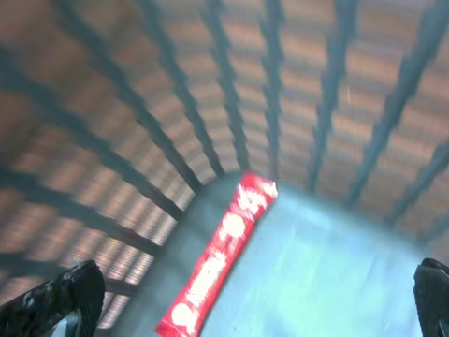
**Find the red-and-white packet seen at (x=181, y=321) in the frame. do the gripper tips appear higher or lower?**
In the frame, the gripper tips appear higher than the red-and-white packet seen at (x=181, y=321).

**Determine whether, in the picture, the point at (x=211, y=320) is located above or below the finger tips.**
In the picture, the point at (x=211, y=320) is below the finger tips.

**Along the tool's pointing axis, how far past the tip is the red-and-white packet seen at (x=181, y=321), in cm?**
9.4 cm forward.

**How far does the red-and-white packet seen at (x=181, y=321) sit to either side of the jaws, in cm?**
6.4 cm to the left to line up with the red-and-white packet seen at (x=181, y=321).

